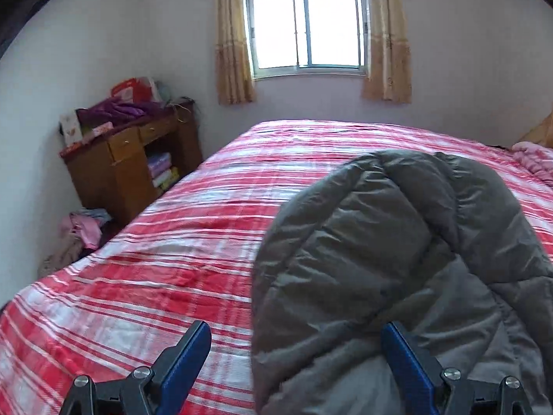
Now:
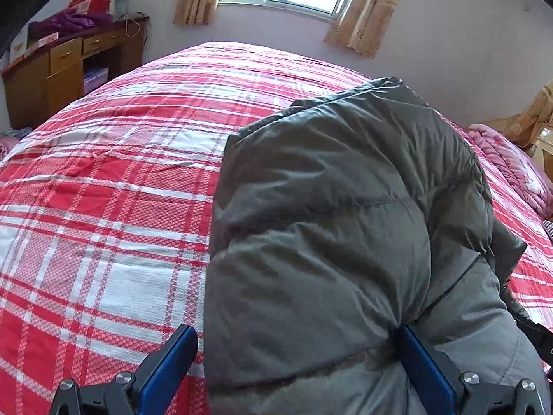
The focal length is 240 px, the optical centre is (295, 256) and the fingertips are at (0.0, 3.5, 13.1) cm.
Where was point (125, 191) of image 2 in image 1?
[231, 301]
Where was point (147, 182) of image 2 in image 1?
[246, 294]
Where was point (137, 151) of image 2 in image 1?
[231, 266]
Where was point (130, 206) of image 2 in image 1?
[237, 313]
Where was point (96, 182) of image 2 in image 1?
[205, 293]
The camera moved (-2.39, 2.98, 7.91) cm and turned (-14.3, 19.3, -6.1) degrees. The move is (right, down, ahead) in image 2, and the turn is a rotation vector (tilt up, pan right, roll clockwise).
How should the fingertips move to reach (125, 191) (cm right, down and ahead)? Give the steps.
Match in image 1: (231, 301)
Lens distortion: too large to triangulate
Depth ≈ 15.8 cm
Right of the camera ≈ -14.2 cm
Down from the camera ≈ -5.5 cm
From the fingertips = (right, down, depth) - fingertips = (-14.2, -5.5, 15.8) - (0.0, 3.5, 13.1) = (-14.2, -9.0, 2.7) cm
If I closed now, would that point be between the fingertips? no
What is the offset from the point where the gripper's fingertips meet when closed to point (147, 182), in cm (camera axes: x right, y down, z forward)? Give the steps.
Match in image 1: (246, 294)
Lens distortion: too large to triangulate
Depth ≈ 17.0 cm
Right of the camera ≈ -12.7 cm
Down from the camera ≈ -6.3 cm
From the fingertips = (right, down, depth) - fingertips = (-12.7, -6.3, 17.0) - (0.0, 3.5, 13.1) = (-12.7, -9.8, 3.9) cm
If I closed now, would that point be between the fingertips? no
